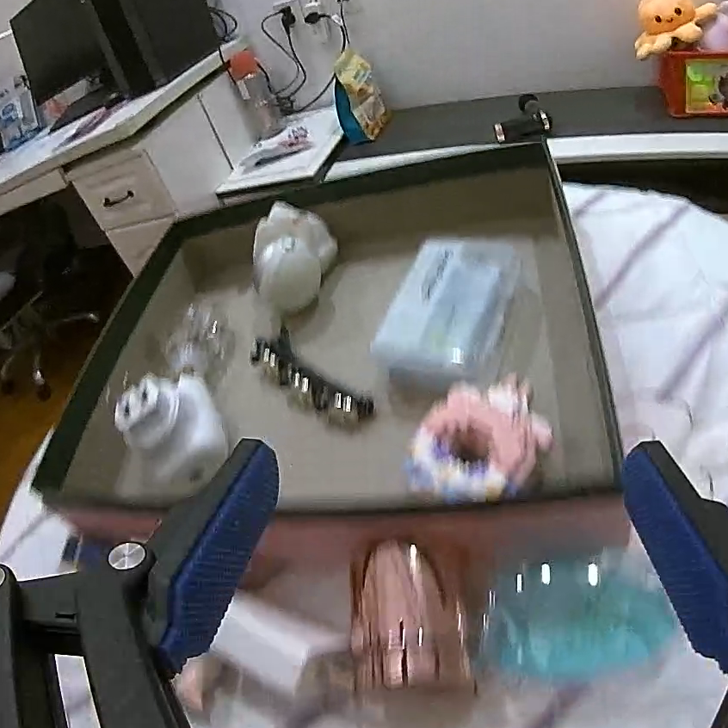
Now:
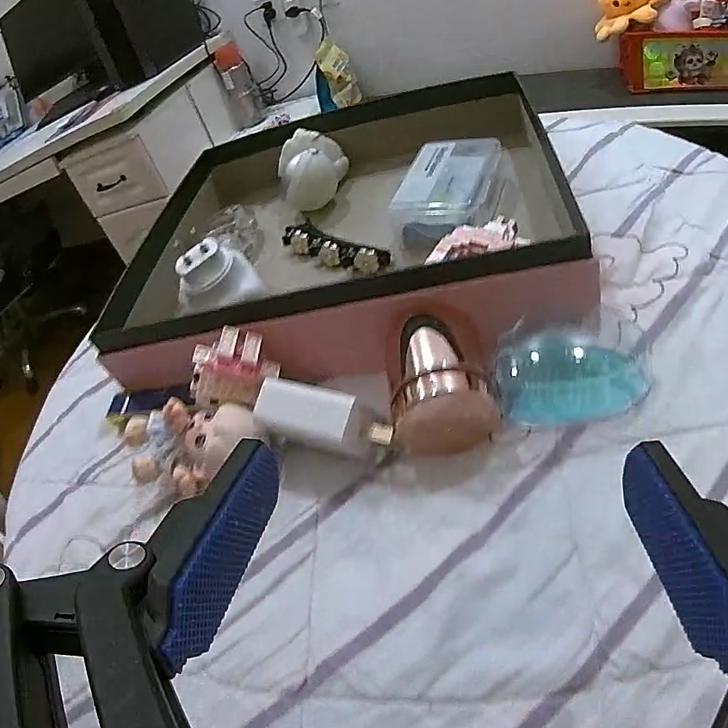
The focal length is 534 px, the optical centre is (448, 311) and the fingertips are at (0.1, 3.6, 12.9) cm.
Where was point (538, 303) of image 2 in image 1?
[547, 537]
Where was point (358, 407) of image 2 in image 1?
[314, 656]
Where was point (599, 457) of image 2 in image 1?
[596, 726]
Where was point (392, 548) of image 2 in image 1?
out of view
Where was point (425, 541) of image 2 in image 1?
out of view
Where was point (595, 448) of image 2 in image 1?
[595, 715]
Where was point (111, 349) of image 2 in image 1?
[57, 503]
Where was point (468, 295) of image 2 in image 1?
[459, 525]
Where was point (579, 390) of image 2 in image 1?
[586, 634]
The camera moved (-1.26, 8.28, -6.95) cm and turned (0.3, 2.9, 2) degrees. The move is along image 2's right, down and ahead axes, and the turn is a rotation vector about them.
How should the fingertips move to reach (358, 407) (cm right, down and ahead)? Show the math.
Match in image 1: (314, 656)
Lens distortion: too large to triangulate
Estimated depth ≈ 21.9 cm
Right of the camera = (x - centre x) · depth / focal length = (358 - 448) · 21.9 / 534 = -3.7 cm
Down from the camera = (y - centre y) · depth / focal length = (407 - 311) · 21.9 / 534 = 3.9 cm
Offset = (right, down, depth) - fingertips = (-3.7, 3.9, 21.9) - (0.1, 3.6, 12.9) = (-3.8, 0.3, 9.0) cm
Would the fingertips close on that exact spot? no
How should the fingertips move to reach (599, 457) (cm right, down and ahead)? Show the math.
Match in image 1: (596, 726)
Lens distortion: too large to triangulate
Estimated depth ≈ 21.0 cm
Right of the camera ≈ 6.3 cm
Down from the camera ≈ 6.1 cm
Offset = (right, down, depth) - fingertips = (6.3, 6.1, 21.0) - (0.1, 3.6, 12.9) = (6.2, 2.5, 8.1) cm
Would the fingertips close on that exact spot? no
